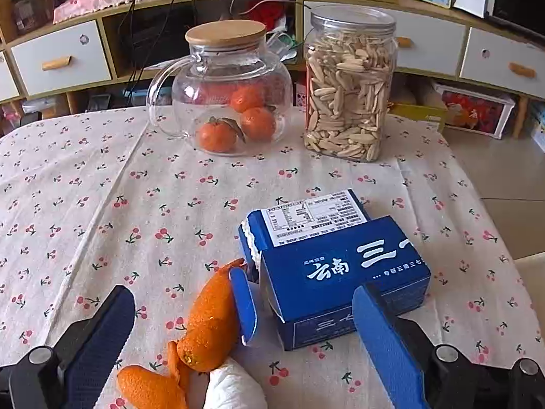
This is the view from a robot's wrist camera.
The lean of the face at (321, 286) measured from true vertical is 88 deg.
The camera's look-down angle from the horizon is 47 deg.
